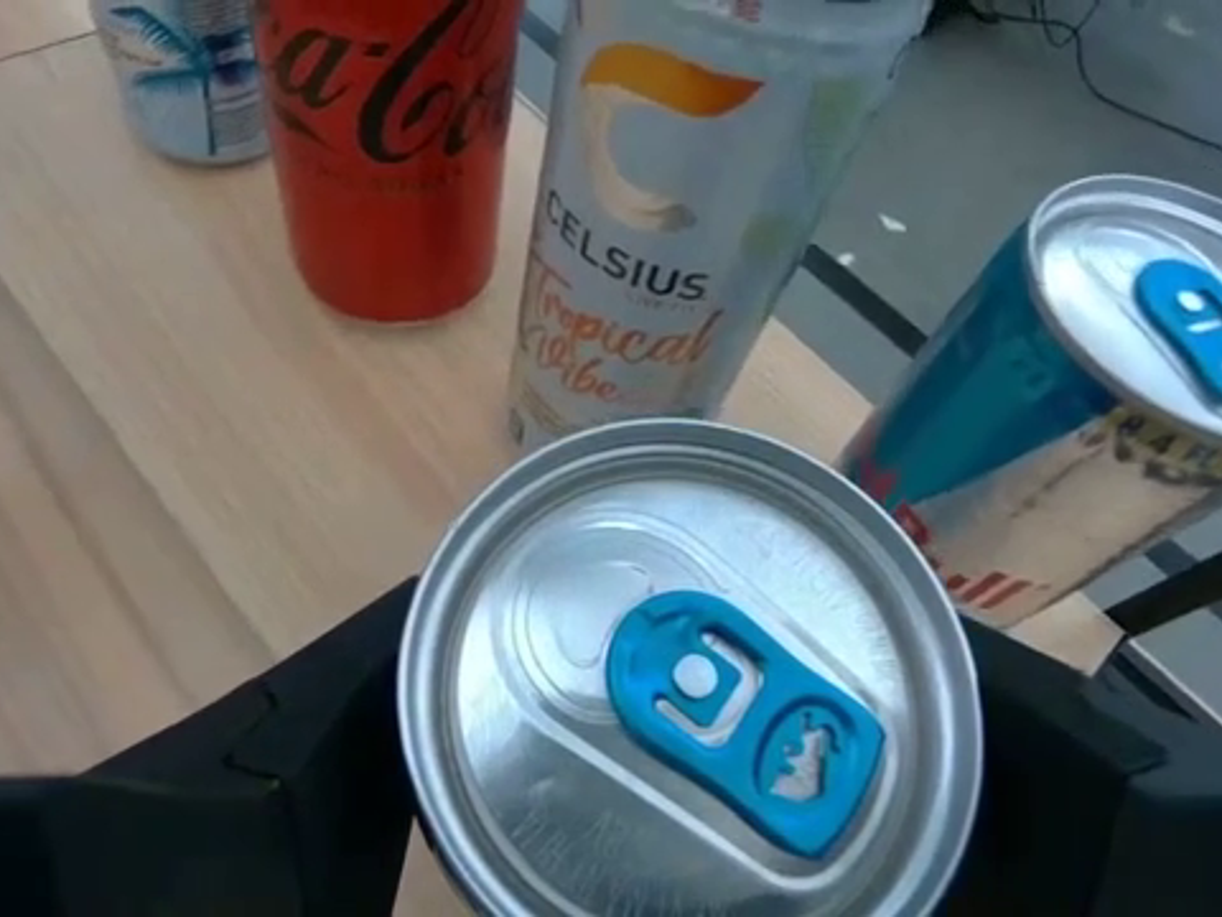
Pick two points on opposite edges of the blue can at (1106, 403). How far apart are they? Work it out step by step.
True size ~ 5.3 cm
Endpoints: (1007, 240), (1180, 525)
Size in the image = sqrt((1180 - 1007)**2 + (525 - 240)**2) = 333 px
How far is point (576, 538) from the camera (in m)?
0.080
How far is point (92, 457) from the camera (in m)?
0.274
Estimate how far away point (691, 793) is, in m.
0.069
